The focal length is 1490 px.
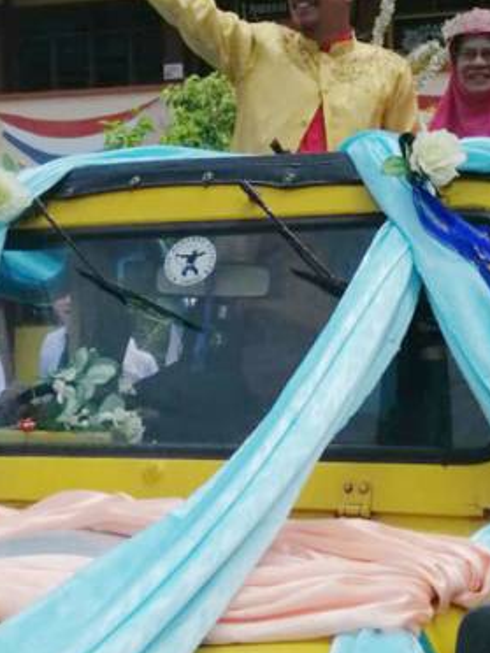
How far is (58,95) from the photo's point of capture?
18.0 metres

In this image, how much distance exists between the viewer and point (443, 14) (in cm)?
1826

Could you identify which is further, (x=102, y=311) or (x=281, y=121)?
(x=281, y=121)

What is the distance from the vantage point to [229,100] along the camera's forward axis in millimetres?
13467

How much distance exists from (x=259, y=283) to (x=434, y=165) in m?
0.45

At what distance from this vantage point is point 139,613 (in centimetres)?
215

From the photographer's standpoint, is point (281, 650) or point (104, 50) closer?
point (281, 650)

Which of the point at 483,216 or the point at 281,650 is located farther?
the point at 483,216

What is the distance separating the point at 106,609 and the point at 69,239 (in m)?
1.30

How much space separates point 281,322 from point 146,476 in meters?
0.42

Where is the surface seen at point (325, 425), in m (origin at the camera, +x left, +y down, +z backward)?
(-0.14, 0.17, -2.65)

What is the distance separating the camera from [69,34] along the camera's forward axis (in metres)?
20.5

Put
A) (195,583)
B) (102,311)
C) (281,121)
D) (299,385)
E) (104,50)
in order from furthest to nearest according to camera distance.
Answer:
(104,50)
(281,121)
(102,311)
(299,385)
(195,583)

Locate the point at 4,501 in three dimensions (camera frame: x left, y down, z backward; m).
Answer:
(0.49, 0.36, -3.10)

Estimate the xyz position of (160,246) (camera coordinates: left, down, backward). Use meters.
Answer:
(0.18, -0.17, -3.22)

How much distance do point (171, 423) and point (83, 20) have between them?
17999 millimetres

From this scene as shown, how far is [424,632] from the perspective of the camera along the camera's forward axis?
2.39 m

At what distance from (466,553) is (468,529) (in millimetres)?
282

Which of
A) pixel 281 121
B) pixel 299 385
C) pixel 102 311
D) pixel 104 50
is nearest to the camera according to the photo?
pixel 299 385

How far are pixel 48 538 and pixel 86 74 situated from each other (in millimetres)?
18307

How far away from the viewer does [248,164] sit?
322cm

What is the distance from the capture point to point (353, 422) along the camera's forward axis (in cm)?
295

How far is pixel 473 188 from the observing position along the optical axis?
3.09 metres
